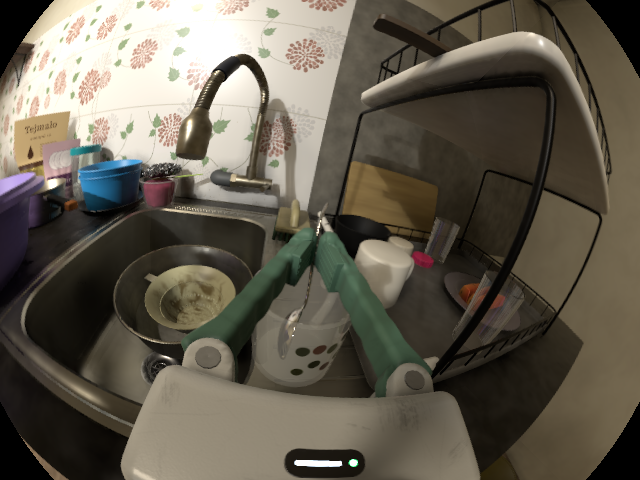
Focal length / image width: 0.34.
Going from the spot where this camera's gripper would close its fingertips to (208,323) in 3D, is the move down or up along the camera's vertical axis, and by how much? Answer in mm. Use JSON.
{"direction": "down", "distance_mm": 28}

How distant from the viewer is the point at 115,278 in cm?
31.2

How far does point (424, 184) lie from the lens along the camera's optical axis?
616mm

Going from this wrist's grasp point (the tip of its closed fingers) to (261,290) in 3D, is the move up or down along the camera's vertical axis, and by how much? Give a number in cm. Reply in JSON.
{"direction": "down", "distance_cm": 1.9}

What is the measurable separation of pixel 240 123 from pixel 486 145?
55.6cm

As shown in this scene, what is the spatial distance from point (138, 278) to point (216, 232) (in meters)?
0.22

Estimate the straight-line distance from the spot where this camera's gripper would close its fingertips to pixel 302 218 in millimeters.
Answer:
308

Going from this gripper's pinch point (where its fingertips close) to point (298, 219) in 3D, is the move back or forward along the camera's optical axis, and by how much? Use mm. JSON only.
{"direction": "forward", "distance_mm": 245}

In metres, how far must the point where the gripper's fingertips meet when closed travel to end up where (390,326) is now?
0.10

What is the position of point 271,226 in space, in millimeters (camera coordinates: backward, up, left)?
(-472, 30, 108)

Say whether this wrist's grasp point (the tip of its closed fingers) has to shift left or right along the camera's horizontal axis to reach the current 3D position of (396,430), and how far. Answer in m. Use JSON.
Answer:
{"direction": "right", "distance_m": 0.024}

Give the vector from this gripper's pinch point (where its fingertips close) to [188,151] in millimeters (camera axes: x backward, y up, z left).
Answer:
(-25, 107, 148)

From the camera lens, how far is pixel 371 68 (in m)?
0.46

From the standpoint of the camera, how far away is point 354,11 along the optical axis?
36.3 centimetres

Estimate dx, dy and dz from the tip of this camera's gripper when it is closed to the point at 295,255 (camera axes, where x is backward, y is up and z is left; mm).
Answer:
(42, -4, 12)

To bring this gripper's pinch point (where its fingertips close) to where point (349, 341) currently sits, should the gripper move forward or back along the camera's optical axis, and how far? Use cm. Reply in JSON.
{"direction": "forward", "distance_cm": 4.4}

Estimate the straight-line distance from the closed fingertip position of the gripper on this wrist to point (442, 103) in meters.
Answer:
0.23

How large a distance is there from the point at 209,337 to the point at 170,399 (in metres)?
0.04

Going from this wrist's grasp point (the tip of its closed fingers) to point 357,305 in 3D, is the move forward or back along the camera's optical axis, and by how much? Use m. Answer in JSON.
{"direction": "back", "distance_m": 0.062}

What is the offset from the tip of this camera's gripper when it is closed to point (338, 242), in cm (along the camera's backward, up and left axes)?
(1.7, 0.4, -1.7)
